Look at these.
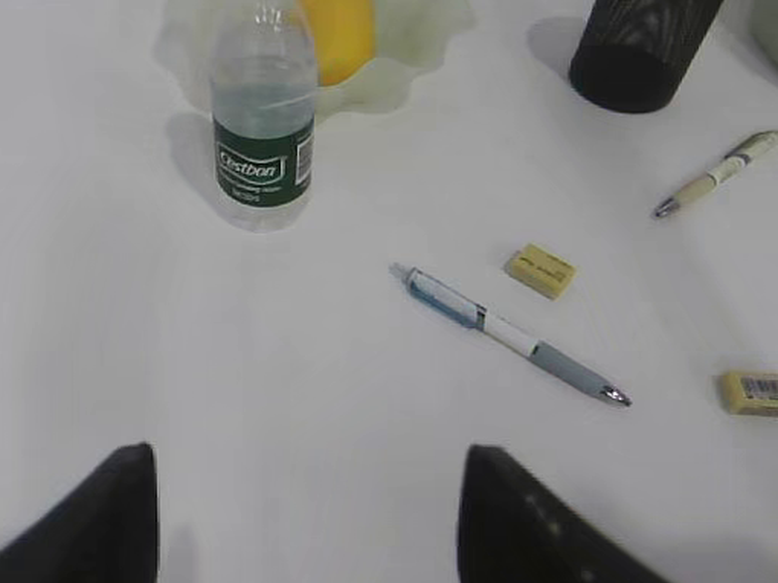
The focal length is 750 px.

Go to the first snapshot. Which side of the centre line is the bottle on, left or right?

left

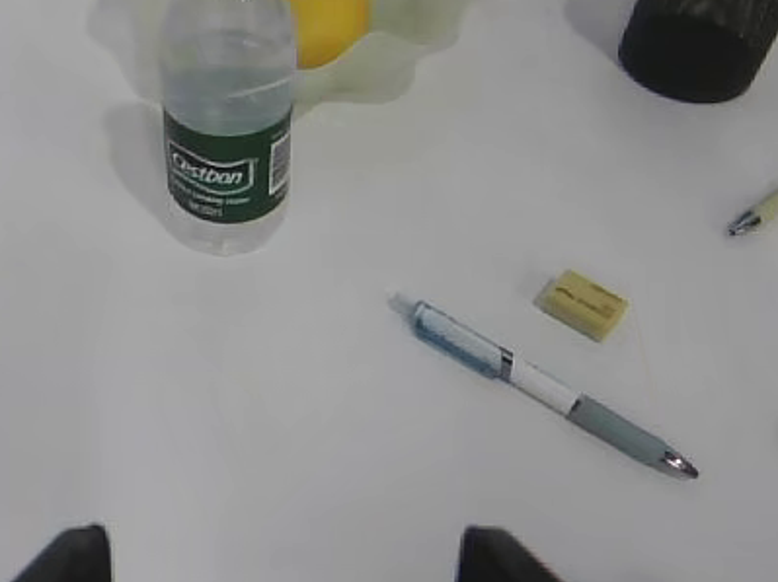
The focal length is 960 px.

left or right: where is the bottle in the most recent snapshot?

left

